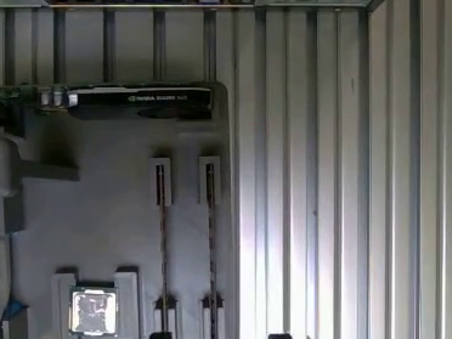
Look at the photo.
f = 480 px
Can you confirm whether the processor chip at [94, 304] is narrower than 8 centimeters?
yes
Does the processor chip need to be pushed right or left to be horizontally centred in the photo?
right
